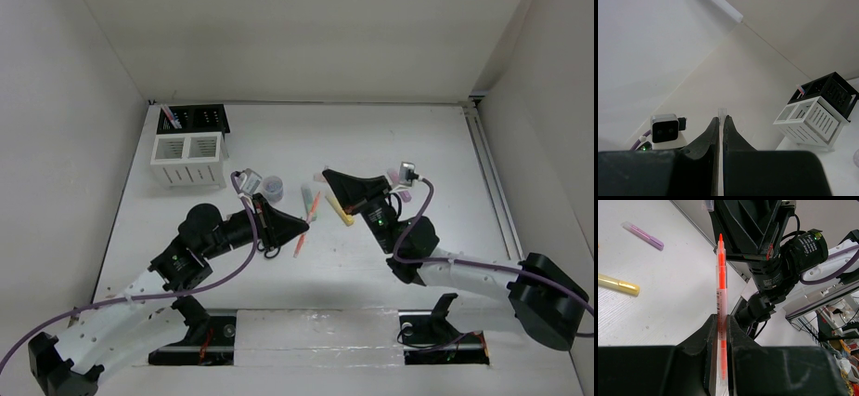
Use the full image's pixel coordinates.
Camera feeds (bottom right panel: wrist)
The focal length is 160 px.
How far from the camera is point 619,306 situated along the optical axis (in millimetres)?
350

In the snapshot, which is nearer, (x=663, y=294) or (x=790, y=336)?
(x=663, y=294)

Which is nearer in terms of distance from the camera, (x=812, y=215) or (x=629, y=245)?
(x=629, y=245)

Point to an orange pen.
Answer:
[720, 282]

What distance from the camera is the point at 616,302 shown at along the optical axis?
35.0cm

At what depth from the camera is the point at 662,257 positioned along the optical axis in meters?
0.50

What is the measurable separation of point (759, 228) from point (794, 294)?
12.38 inches

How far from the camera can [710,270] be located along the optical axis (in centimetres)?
61.9

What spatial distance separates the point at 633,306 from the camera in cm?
36.8

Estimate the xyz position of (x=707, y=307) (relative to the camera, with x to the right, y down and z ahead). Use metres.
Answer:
(-0.073, 0.022, 0.518)

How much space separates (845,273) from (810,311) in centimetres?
44.4

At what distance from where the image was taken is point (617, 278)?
37.5 centimetres

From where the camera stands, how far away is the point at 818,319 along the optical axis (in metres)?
1.32

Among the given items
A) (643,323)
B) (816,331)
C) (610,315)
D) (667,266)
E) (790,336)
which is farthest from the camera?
(816,331)

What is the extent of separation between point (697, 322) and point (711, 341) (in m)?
0.39

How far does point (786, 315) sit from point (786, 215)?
0.71m

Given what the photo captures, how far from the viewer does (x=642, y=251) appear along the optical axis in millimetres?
459

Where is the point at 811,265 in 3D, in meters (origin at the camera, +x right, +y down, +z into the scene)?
(0.133, -0.056, 0.257)
